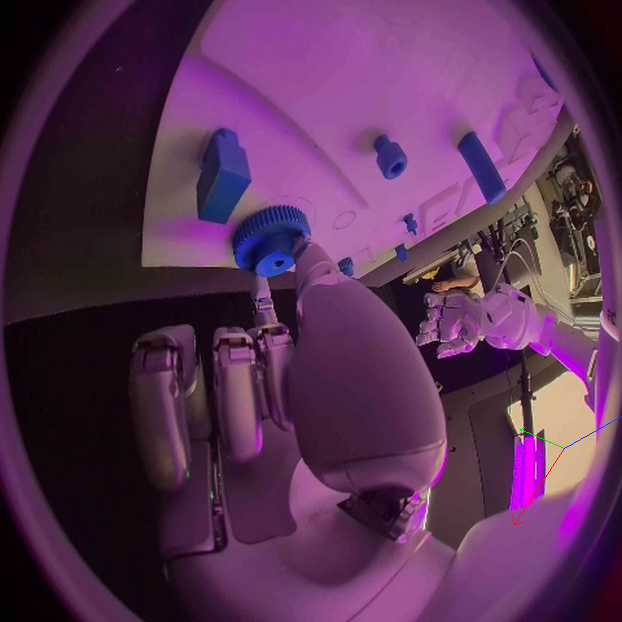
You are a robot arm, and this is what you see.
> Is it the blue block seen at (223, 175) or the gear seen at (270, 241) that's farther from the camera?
The gear
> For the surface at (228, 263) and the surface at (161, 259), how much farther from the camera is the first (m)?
Approximately 0.05 meters
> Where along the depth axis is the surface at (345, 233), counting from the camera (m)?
Approximately 0.18 meters
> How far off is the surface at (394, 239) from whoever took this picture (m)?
Approximately 0.24 meters
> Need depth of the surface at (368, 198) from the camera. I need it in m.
Approximately 0.11 meters
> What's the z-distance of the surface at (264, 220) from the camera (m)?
Approximately 0.10 meters
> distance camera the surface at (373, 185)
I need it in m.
Approximately 0.10 meters
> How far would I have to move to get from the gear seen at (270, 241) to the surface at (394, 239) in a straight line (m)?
Approximately 0.21 meters
